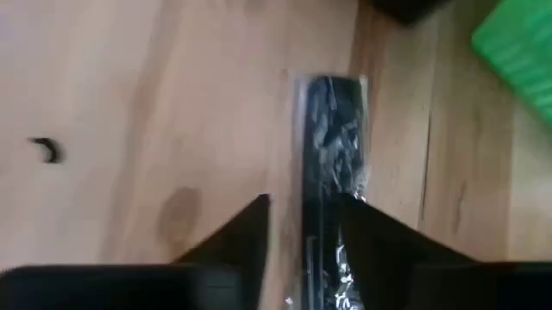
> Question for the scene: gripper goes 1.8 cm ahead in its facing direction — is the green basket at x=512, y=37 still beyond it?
Yep.
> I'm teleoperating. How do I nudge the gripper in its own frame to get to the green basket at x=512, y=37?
Right by 3.5 in; up by 2.4 in; forward by 1.4 in.
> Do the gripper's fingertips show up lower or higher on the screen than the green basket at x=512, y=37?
Lower.
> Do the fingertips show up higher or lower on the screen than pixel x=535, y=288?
Higher.
